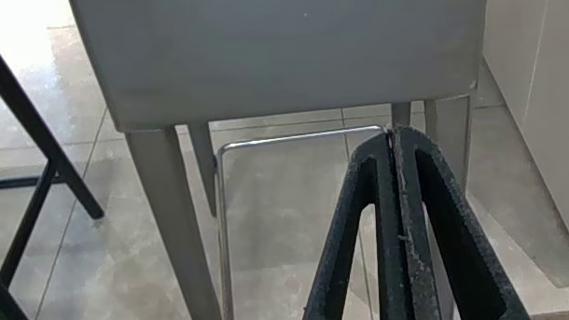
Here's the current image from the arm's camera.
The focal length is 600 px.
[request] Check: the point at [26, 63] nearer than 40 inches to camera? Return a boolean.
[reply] false
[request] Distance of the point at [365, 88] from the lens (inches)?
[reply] about 25.4 inches
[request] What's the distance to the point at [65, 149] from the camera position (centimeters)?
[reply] about 158.4 centimeters
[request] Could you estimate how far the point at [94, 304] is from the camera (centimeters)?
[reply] about 120.6 centimeters
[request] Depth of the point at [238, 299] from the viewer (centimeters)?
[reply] about 117.6 centimeters
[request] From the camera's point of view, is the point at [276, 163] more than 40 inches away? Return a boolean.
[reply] true
